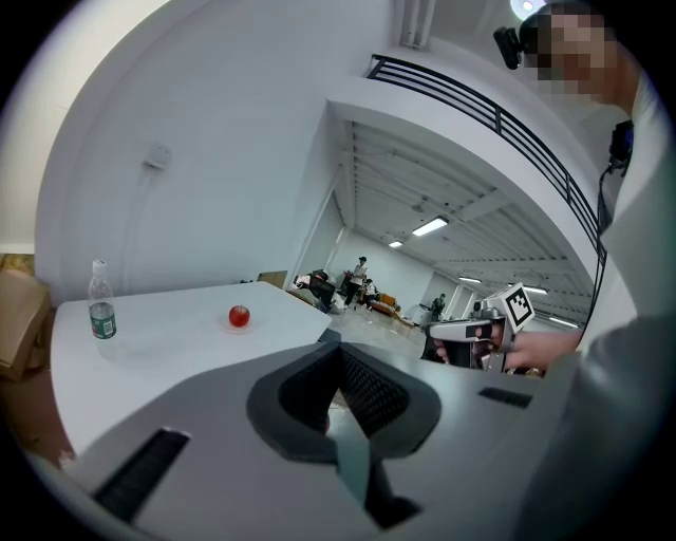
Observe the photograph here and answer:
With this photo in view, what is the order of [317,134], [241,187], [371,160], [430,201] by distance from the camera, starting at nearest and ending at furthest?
1. [241,187]
2. [317,134]
3. [371,160]
4. [430,201]

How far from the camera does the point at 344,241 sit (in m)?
5.101

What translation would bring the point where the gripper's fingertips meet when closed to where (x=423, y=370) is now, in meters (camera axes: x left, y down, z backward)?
(-0.032, -0.005, 0.048)

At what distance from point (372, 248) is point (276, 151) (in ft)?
14.536

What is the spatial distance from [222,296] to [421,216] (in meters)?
3.528

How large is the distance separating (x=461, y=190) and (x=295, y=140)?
2.053 metres

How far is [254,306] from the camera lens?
727mm

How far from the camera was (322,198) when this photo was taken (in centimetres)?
206.5

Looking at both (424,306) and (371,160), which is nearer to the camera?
(371,160)

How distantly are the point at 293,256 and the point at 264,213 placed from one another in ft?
3.073

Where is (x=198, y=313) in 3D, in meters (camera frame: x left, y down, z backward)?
(0.535, 0.173, -0.476)

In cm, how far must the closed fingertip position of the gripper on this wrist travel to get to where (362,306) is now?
522.9

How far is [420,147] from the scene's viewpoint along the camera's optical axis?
4.443 ft

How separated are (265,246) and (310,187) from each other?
0.801 meters

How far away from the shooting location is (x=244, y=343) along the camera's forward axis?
46.9 cm

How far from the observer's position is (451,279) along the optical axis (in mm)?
4808

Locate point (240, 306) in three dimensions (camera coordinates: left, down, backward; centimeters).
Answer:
(37.3, 14.8, -53.8)

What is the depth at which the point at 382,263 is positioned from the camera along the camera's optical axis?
4.989m

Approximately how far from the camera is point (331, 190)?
212.5 centimetres

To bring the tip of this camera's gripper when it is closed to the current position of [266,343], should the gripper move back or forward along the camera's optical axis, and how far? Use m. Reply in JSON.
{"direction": "forward", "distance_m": 0.417}

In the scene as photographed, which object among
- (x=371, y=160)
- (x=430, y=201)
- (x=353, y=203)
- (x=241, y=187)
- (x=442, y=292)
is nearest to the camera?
(x=241, y=187)

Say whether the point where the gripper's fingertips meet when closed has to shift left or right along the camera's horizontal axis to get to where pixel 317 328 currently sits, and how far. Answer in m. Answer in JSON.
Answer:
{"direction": "left", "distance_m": 0.120}

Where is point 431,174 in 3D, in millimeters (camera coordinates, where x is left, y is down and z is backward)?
(-1190, -1196, -1691)

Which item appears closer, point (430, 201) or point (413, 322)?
point (430, 201)

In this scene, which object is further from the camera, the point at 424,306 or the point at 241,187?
the point at 424,306

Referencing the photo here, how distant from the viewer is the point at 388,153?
169.1cm

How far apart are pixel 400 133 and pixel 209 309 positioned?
5.846 feet
